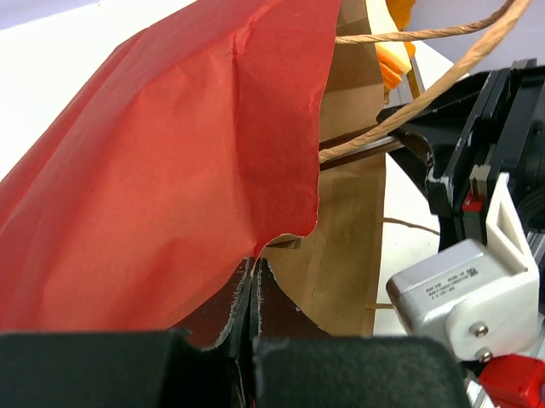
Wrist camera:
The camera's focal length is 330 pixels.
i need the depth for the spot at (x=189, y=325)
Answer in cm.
7.6 centimeters
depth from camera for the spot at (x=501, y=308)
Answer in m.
0.114 meters
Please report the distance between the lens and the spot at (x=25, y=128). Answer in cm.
38.1 centimeters
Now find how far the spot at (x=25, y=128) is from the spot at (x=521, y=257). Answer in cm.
47.5 centimeters
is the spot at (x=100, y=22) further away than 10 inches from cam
yes
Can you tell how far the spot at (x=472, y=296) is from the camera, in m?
0.116 meters
